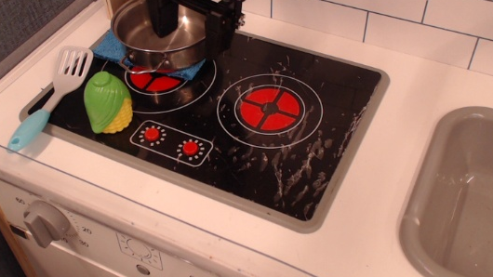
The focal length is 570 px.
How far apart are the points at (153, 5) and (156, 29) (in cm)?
2.5
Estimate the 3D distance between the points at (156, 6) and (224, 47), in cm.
6.8
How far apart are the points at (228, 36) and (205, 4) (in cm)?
3.8
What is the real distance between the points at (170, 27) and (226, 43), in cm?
5.7
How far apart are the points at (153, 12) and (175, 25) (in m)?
0.03
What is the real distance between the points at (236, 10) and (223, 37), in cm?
4.2
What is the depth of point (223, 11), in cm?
44.8
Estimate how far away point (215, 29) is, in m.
0.46
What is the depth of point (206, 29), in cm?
46.1
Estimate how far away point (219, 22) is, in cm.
45.0
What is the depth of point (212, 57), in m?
0.48
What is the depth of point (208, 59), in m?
0.48
